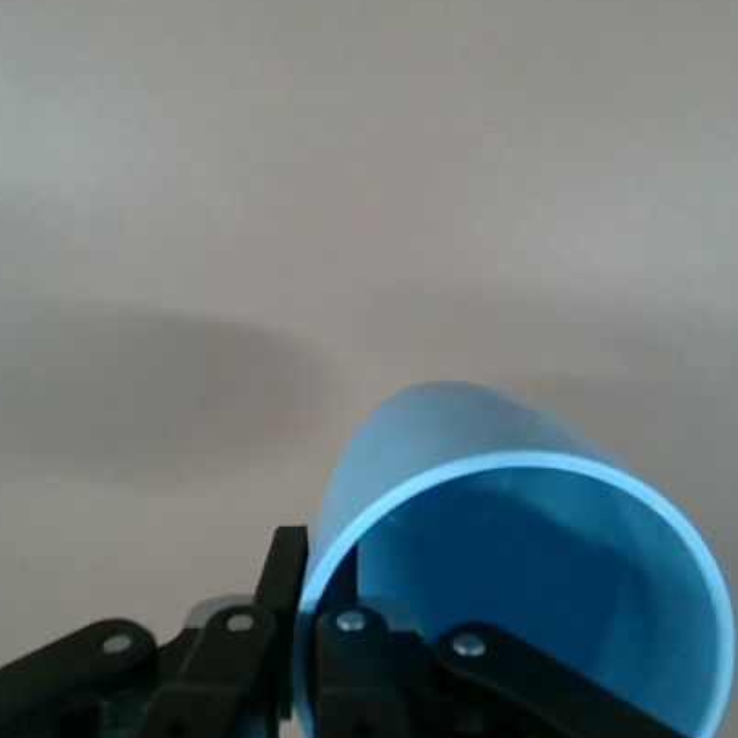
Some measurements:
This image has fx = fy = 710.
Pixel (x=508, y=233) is 0 centimetres above the table.
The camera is 32 centimetres above the table.
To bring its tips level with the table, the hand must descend 16 centimetres.
